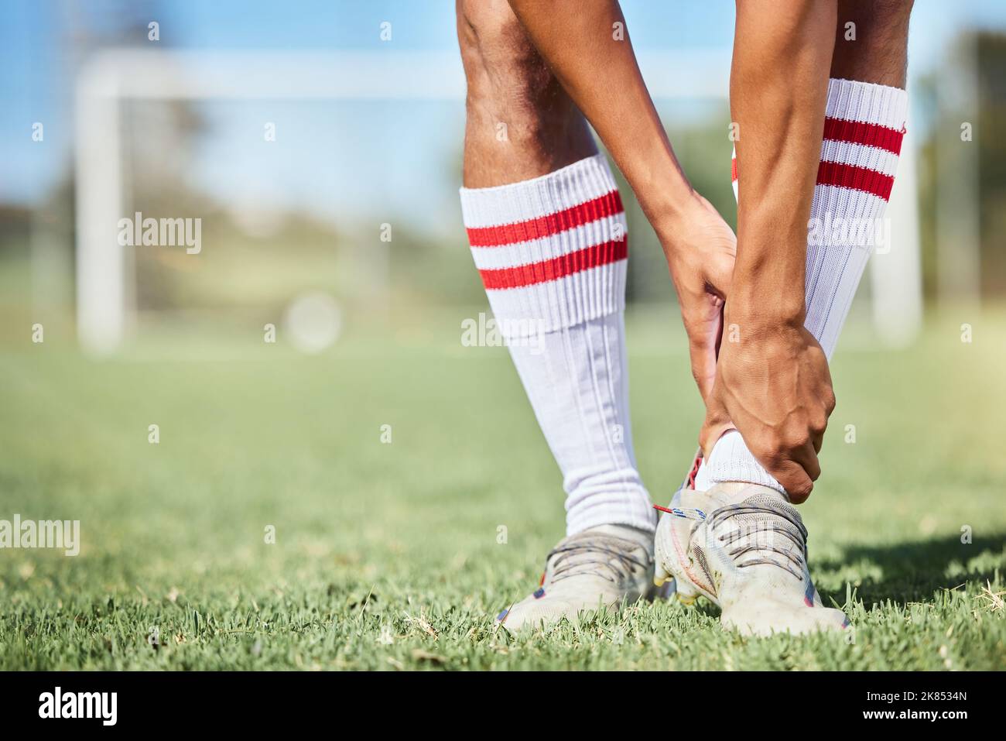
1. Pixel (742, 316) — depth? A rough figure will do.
108 cm, roughly.
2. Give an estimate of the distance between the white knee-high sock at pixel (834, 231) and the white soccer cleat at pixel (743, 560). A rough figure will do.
approx 26 cm
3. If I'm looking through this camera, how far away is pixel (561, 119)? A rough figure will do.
Maybe 125 cm.
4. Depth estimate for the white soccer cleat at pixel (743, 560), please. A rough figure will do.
It's about 111 cm away.
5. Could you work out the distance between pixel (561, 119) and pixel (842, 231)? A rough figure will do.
Roughly 25 cm.
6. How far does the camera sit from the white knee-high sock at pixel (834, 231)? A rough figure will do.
That's 116 cm.
